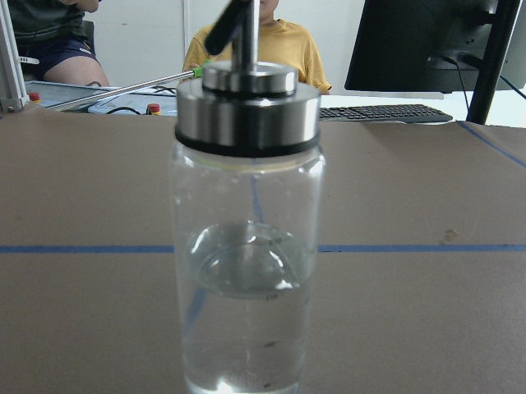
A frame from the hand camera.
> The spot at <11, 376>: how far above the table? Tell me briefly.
It's 0.0 centimeters up.
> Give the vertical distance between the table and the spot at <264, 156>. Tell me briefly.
Its height is 14.7 centimeters.
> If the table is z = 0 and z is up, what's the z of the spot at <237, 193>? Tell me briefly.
It's 13.4 centimeters up.
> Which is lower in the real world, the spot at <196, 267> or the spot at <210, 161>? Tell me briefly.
The spot at <196, 267> is lower.
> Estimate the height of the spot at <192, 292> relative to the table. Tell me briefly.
It's 8.9 centimeters up.
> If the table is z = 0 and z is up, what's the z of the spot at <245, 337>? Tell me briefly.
It's 7.2 centimeters up.
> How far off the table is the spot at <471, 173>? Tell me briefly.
Its height is 0.0 centimeters.
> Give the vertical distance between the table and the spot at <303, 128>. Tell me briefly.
It's 15.4 centimeters up.
